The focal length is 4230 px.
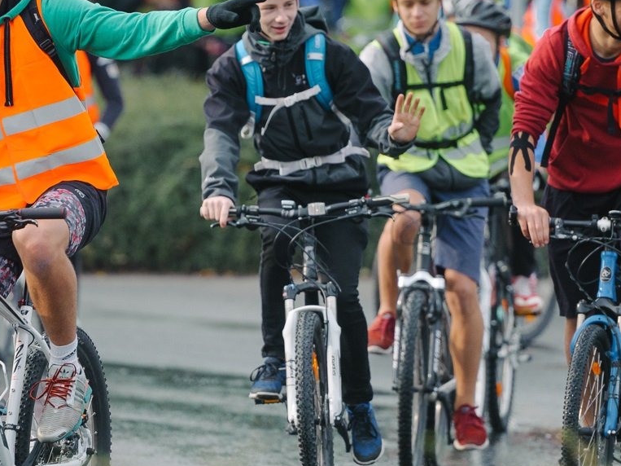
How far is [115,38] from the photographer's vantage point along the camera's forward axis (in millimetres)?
12968

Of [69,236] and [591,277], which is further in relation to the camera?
[591,277]

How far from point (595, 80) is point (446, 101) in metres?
3.35

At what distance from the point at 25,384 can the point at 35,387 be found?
0.10 m

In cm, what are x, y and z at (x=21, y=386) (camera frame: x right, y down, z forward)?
(-85, 45, 1247)

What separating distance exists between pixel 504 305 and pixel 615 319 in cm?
466

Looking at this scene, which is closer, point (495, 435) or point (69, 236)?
point (69, 236)

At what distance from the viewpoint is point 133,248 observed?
30.1 meters

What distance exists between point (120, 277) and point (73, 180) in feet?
55.2

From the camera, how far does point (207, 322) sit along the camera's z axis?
2516 cm

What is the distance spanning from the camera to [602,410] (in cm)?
1398

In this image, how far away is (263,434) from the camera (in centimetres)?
1800

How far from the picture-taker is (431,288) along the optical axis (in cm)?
1630

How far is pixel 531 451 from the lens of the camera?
17.4 meters

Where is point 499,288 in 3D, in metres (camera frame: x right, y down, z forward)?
(0.84, 0.25, 18.77)

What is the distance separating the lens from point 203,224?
30.0 metres

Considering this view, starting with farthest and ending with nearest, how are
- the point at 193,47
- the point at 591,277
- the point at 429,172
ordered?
the point at 193,47, the point at 429,172, the point at 591,277

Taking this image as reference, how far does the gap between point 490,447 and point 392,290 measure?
1.15 meters

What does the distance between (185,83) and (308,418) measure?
22.3 m

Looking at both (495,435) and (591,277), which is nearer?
(591,277)

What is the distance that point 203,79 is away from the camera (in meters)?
40.0

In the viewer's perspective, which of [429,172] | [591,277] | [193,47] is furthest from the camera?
[193,47]

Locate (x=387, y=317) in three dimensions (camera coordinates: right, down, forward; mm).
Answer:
(335, 365, 18360)
